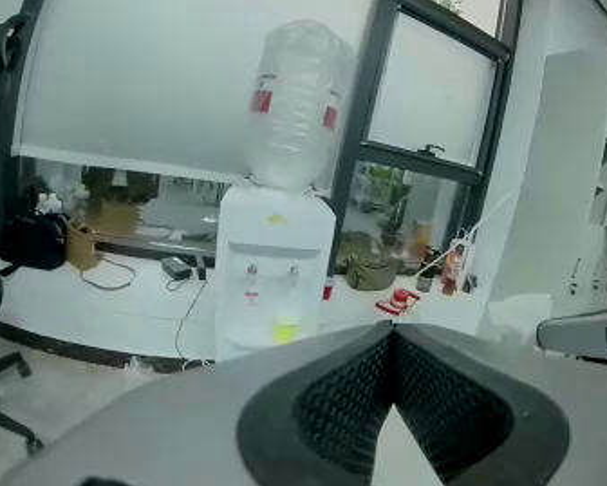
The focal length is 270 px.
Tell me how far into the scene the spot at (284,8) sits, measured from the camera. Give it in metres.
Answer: 1.036 m
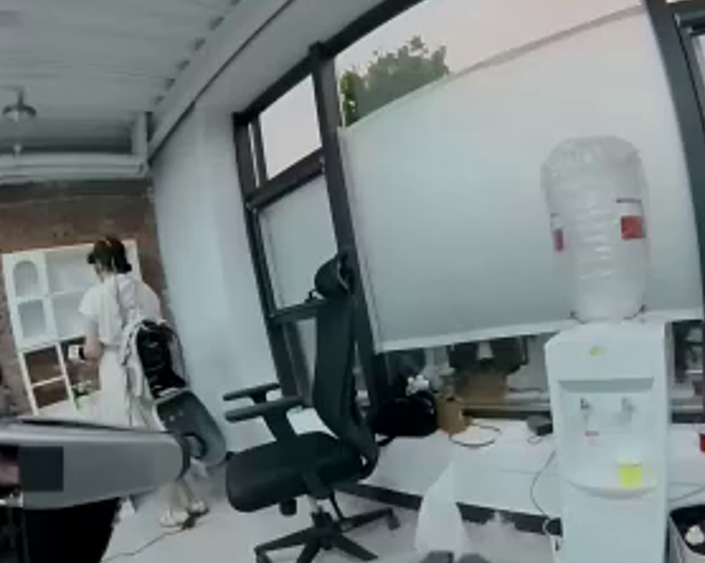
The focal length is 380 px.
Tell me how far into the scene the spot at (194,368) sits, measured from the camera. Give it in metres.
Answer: 3.258 m
